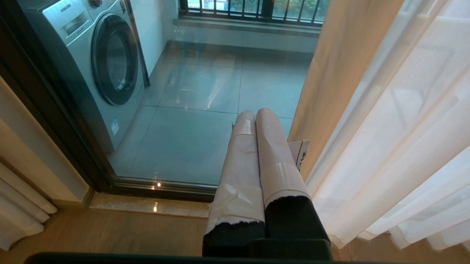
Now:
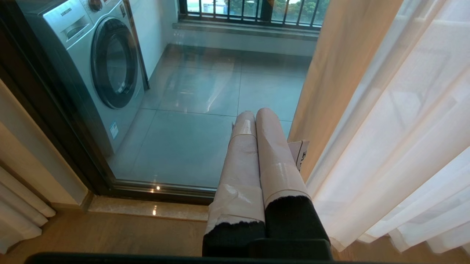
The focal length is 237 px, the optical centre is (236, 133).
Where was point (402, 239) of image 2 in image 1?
[402, 236]
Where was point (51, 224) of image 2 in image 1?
[53, 221]
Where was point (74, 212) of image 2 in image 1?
[76, 209]
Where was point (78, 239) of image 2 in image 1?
[79, 235]
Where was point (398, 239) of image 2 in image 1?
[399, 236]
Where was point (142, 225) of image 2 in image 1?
[143, 222]
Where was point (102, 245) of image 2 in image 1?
[103, 241]
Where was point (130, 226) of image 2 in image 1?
[131, 222]
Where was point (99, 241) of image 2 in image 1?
[101, 238]
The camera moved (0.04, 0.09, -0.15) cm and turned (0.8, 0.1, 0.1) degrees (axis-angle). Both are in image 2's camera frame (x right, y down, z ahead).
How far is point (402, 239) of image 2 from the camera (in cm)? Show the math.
Match in image 1: (402, 236)
Lens distortion: small
With the camera's turn undone = (402, 236) rotated by (-0.8, -0.1, -0.1) degrees = (403, 240)
Disparity in x = 403 - 402 = 1 px, too small to triangulate
Depth ~ 107.0 cm
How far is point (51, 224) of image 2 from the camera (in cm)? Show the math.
Match in image 1: (53, 221)
Lens distortion: small
With the camera's turn undone = (53, 221) rotated by (-0.8, -0.1, -0.1) degrees = (52, 225)
Disparity in x = 52 - 51 = 1 px, too small to triangulate
Depth ~ 112.2 cm
